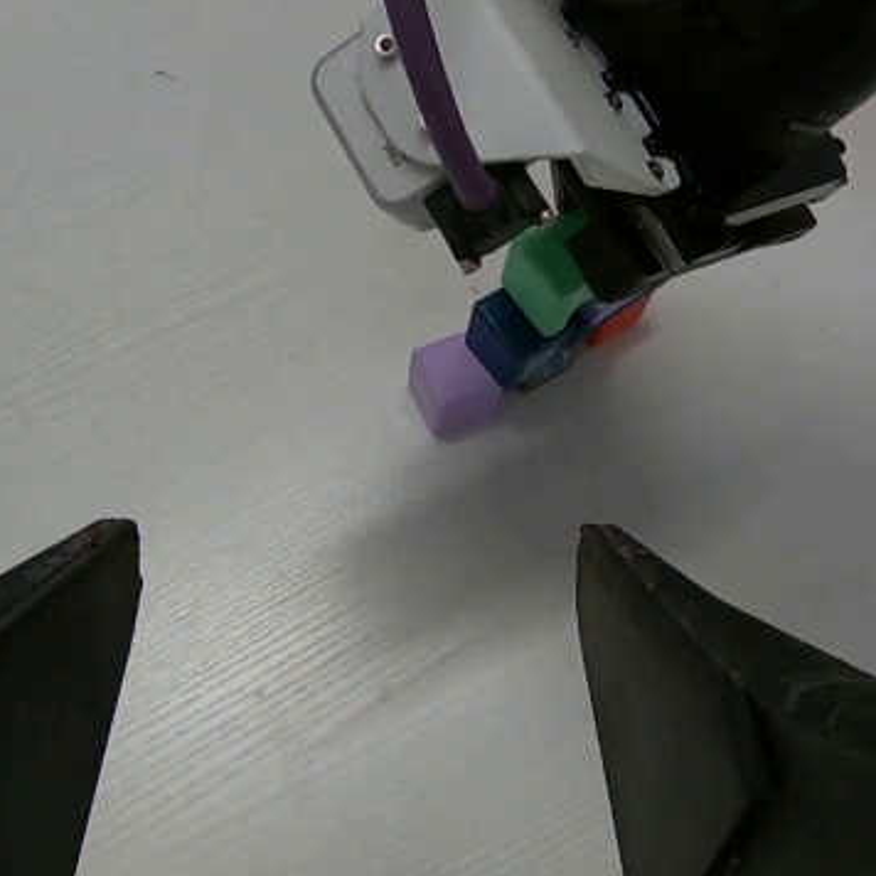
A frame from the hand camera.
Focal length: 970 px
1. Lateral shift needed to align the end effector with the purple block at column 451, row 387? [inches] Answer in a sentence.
Lining my fingers up with the purple block at column 451, row 387 takes a sideways move of 1.2 in to the right.
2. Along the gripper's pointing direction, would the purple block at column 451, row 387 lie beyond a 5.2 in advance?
Yes.
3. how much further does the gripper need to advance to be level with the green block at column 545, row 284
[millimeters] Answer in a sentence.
Counting only the direction the gripper points, the green block at column 545, row 284 is ahead of the jaw tips by 181 mm.
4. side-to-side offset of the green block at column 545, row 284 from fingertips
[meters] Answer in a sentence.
The lateral offset of the green block at column 545, row 284 from the gripper fingertips is 0.061 m to the right.
